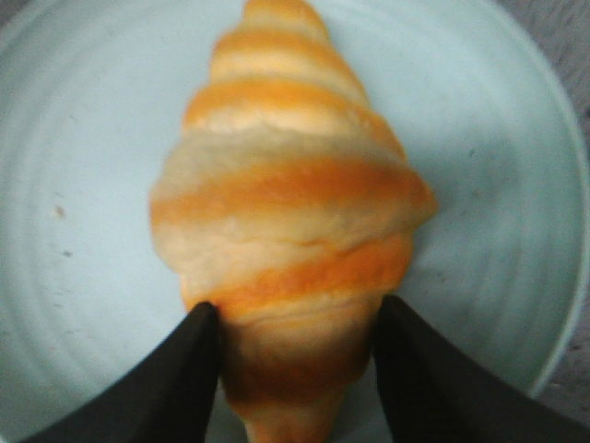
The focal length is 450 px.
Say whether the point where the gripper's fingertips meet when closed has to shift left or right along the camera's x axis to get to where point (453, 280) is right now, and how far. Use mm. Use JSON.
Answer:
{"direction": "right", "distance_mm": 50}

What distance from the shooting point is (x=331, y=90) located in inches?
5.20

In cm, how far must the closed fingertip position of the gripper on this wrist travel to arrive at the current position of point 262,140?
5.2

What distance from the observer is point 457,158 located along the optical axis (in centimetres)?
16.3

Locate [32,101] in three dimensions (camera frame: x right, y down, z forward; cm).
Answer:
(-9.7, -4.0, 16.6)

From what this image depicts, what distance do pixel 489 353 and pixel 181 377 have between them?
10.2 cm

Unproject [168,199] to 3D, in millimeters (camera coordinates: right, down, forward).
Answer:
(-35, -3, 120)

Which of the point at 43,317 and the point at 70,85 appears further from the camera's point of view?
the point at 70,85

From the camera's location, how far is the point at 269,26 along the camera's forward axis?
147mm

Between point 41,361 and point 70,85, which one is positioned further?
point 70,85

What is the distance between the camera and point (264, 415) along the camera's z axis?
110mm

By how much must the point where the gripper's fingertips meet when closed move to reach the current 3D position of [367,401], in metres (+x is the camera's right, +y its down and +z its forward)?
(0.020, 0.025, 0.017)

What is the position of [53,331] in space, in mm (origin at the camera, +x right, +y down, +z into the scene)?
(-77, 38, 143)

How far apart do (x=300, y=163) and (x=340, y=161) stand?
0.010m

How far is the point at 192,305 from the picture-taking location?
0.117m

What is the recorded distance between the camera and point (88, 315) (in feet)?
0.480

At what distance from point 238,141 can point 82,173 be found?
7.5 centimetres

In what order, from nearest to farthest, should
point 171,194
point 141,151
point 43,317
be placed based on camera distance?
point 171,194 < point 43,317 < point 141,151

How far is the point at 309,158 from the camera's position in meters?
0.114

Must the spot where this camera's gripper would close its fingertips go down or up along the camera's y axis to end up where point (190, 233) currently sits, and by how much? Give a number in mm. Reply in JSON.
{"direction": "up", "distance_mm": 26}

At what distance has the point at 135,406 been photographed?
0.071 metres

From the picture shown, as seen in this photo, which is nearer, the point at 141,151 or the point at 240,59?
the point at 240,59

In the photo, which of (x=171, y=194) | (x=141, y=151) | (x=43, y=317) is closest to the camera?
(x=171, y=194)

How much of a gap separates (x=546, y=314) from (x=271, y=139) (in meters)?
0.104

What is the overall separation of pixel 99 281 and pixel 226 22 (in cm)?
11.2

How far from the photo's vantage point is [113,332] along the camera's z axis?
0.144 meters

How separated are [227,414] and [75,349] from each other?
0.052 meters
